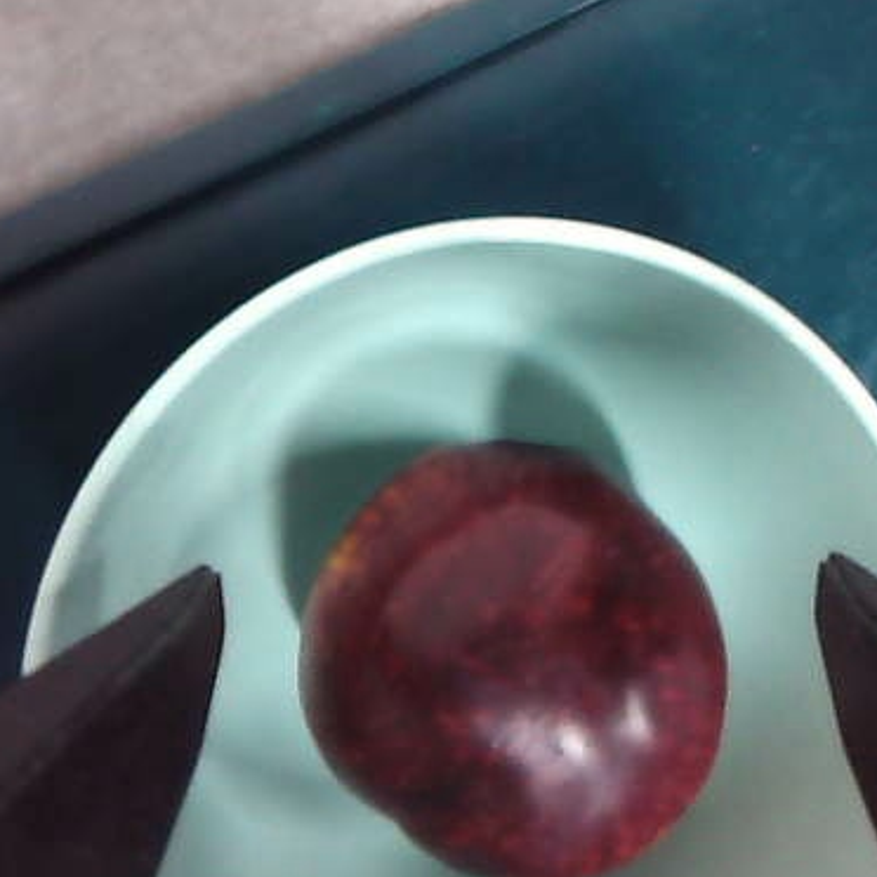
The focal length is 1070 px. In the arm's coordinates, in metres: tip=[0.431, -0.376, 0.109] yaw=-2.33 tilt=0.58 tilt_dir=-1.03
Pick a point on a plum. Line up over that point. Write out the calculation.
Plum: pixel (517, 658)
Going straight down, the gripper lands at: (508, 586)
Gap right in the picture: about 0.001 m
Gap up in the picture: about -0.009 m
Picture right, in the arm's axes = (cos(yaw), sin(yaw)) = (cos(-2.33), sin(-2.33)) = (-0.688, -0.725)
Picture up, in the arm's axes = (-sin(yaw), cos(yaw)) = (0.725, -0.688)
Move = gap right * picture right + gap up * picture up = 0.001 * (-0.688, -0.725) + (-0.009) * (0.725, -0.688) = (-0.007, 0.005) m
Goal = tip + move = (0.431, -0.376) + (-0.007, 0.005) = (0.424, -0.371) m
Distance to move = sqrt((-0.007)^2 + 0.005^2) = 0.009 m
Lined up before the move (within 0.02 m)? 0.009 < 0.02, so yes
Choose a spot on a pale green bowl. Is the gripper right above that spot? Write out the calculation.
Pale green bowl: pixel (788, 406)
Going straight down, the gripper lands at: (508, 586)
Gap right in the picture: about 0.045 m
Gap up in the picture: about 0.026 m
Picture right, in the arm's axes = (cos(yaw), sin(yaw)) = (cos(-2.33), sin(-2.33)) = (-0.688, -0.725)
Picture up, in the arm's axes = (-sin(yaw), cos(yaw)) = (0.725, -0.688)
Move = gap right * picture right + gap up * picture up = 0.045 * (-0.688, -0.725) + 0.026 * (0.725, -0.688) = (-0.012, -0.051) m
Goal = tip + move = (0.431, -0.376) + (-0.012, -0.051) = (0.419, -0.427) m
Distance to move = sqrt((-0.012)^2 + (-0.051)^2) = 0.052 m
Lined up (within 0.02 m)? 0.052 >= 0.02, so no
